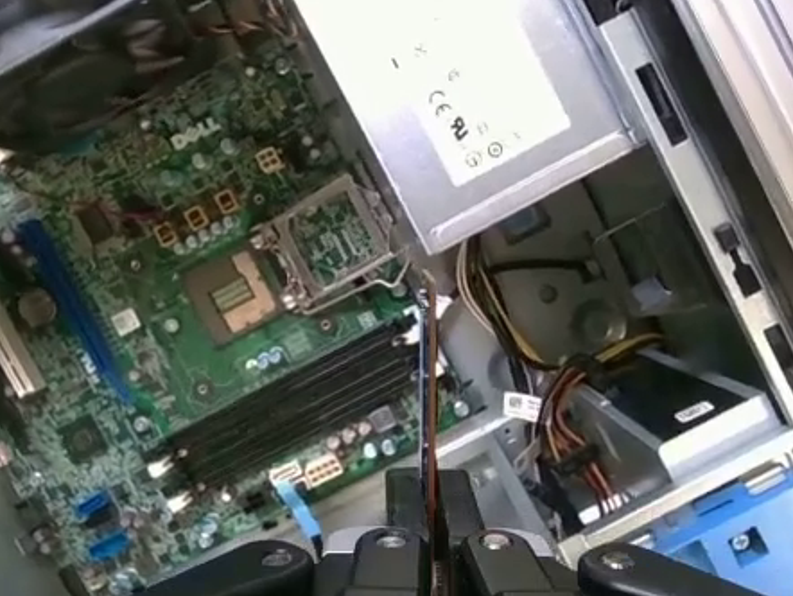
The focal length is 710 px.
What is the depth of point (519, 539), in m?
0.121
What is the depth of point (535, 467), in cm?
36.4
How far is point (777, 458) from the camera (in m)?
0.235
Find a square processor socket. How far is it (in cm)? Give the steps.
Position in the image: (230, 295)
Edge pixels: (212, 260), (250, 331)
Span in pixels = sqrt((250 - 212)**2 + (331 - 260)**2) = 81 px
Real span ~ 4.3 cm
Depth = focal length * real span / span in pixels = 710 * 4.3 / 81 = 37.7 cm
